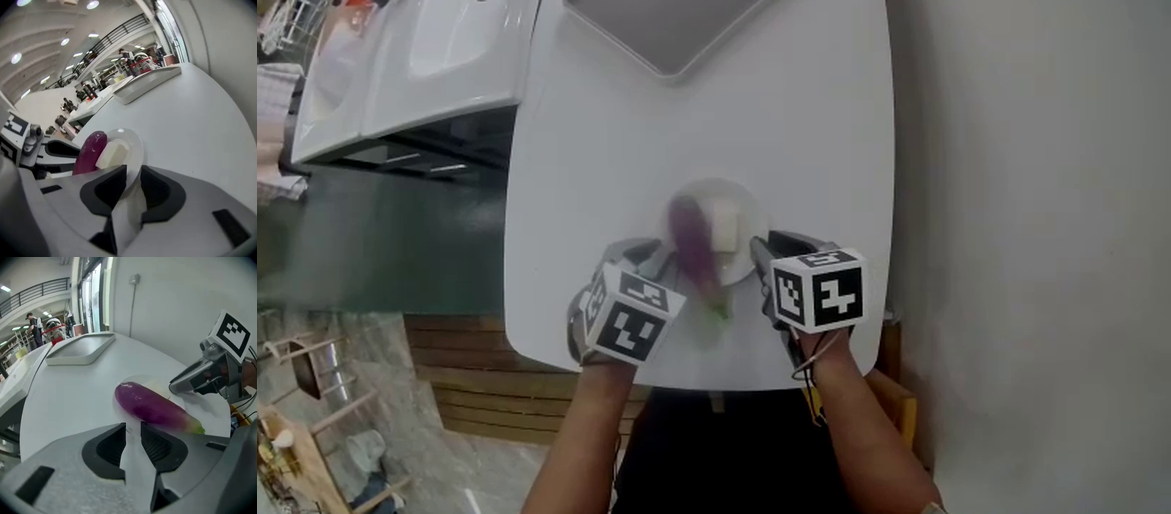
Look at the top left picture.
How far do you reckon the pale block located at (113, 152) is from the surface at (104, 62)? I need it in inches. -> ~268.3 inches
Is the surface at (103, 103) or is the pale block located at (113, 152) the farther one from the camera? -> The surface at (103, 103) is the farther one.
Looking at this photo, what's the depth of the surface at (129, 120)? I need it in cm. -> Looks like 22.0 centimeters.
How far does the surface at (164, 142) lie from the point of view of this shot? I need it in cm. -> I'd say 12.2 centimeters.
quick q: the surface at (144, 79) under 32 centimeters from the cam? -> no
